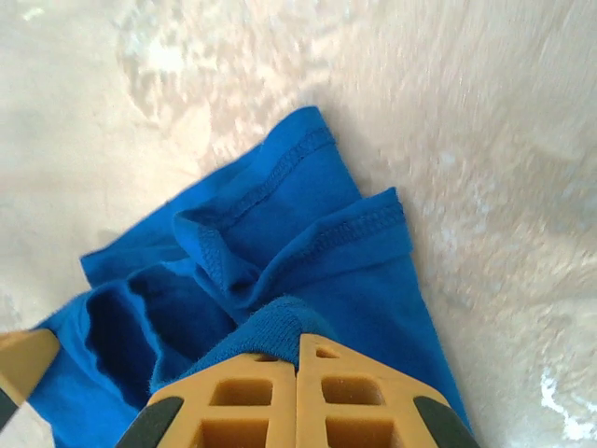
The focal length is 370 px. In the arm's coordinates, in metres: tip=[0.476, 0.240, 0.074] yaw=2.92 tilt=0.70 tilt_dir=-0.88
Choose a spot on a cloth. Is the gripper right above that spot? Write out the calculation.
Cloth: at (272, 251)
Spot straight below the gripper: (377, 305)
Error right in the picture ≈ -0.048 m
Error up in the picture ≈ 0.017 m
Picture right, in the arm's axes = (cos(yaw), sin(yaw)) = (cos(2.92), sin(2.92)) = (-0.976, 0.220)
Picture up, in the arm's axes = (-sin(yaw), cos(yaw)) = (-0.220, -0.976)
Move = error right × picture right + error up × picture up = -0.048 × (-0.976, 0.220) + 0.017 × (-0.220, -0.976) = (0.043, -0.027) m
Target = tip + move = (0.476, 0.240) + (0.043, -0.027) = (0.519, 0.213) m
Distance to move = √(0.043² + (-0.027)²) = 0.051 m
Lined up (within 0.02 m)? 0.051 ≥ 0.02, so no
